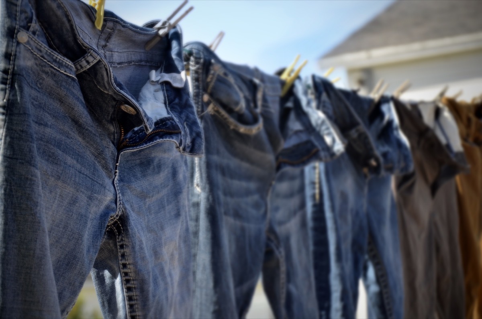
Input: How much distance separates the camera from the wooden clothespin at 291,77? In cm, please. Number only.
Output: 130.5
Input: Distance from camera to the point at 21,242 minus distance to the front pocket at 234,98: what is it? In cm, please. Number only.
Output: -32.5
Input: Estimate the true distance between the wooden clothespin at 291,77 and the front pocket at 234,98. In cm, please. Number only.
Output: 21.1
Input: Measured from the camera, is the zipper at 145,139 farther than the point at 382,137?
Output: no
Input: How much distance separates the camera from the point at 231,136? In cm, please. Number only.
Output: 114.9
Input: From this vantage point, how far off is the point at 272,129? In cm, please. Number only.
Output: 122.0
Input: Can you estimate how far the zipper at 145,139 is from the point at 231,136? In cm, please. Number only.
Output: 23.4
